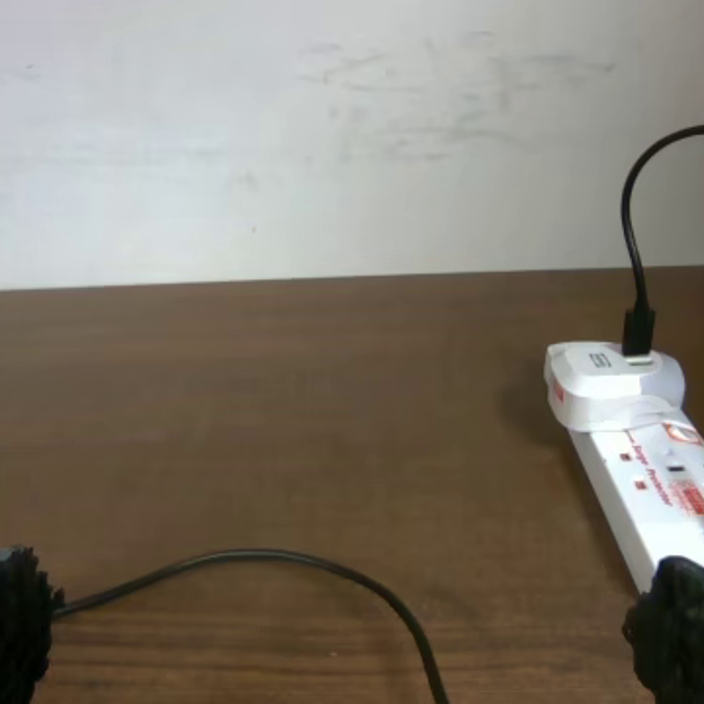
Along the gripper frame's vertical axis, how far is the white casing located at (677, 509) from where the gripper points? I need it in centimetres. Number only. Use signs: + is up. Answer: -12.5
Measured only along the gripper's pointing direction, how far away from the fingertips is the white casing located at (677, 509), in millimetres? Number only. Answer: 174
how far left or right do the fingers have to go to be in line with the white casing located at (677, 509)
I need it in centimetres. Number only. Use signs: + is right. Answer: 15.7
